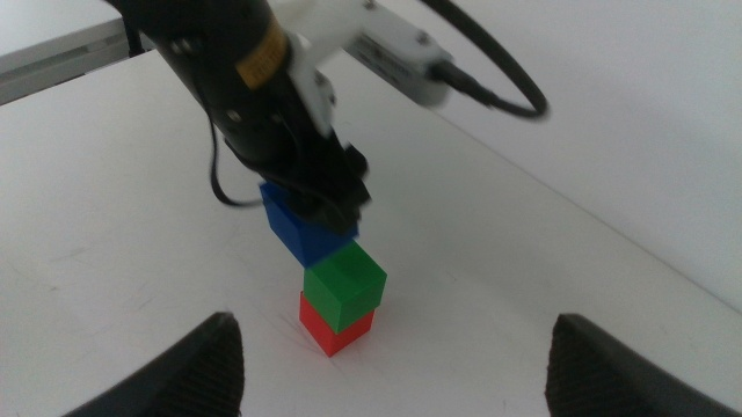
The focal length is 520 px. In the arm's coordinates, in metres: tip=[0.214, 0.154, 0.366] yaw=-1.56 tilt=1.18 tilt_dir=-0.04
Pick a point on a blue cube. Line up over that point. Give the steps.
Blue cube: at (303, 227)
Where the gripper would land: below the image
Error right in the image ≈ -0.032 m
Error up in the image ≈ 0.173 m
Image right, in the arm's axes = (cos(yaw), sin(yaw)) = (cos(-1.56), sin(-1.56)) = (0.011, -1.000)
Image up, in the arm's axes = (-sin(yaw), cos(yaw)) = (1.000, 0.011)
Move = error right × image right + error up × image up = -0.032 × (0.011, -1.000) + 0.173 × (1.000, 0.011) = (0.173, 0.034) m
Target = tip + move = (0.214, 0.154) + (0.173, 0.034) = (0.387, 0.188) m
Distance to move = √(0.173² + 0.034²) = 0.176 m
Lined up already (within 0.02 m)? 0.176 ≥ 0.02, so no
